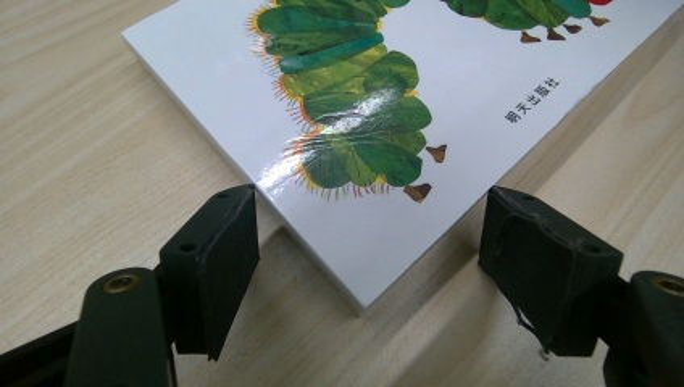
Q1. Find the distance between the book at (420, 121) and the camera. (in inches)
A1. 4 in.

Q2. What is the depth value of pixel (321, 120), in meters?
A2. 0.10 m.

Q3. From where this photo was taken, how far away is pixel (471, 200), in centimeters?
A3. 9 cm.

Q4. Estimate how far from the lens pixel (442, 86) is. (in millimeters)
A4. 111 mm.

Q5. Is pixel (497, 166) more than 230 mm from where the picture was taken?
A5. No.

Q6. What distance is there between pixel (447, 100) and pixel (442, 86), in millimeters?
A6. 6 mm.

